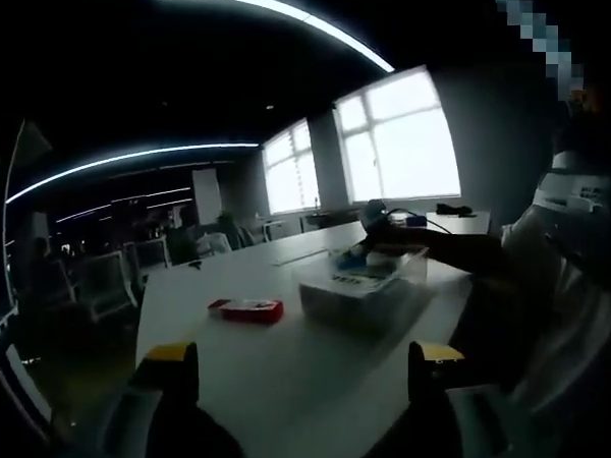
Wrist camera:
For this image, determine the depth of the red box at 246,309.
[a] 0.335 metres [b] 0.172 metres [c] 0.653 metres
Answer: a
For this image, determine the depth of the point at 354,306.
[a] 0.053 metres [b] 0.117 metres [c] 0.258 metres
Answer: c
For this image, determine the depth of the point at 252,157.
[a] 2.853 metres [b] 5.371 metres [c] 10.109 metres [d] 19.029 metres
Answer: b
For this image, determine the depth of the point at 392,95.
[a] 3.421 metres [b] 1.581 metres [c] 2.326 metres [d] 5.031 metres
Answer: c
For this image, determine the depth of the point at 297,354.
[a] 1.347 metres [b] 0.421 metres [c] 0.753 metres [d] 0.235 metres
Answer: d
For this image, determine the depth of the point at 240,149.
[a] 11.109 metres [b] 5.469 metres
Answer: b
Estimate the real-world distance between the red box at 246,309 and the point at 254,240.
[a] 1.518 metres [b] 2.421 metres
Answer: a
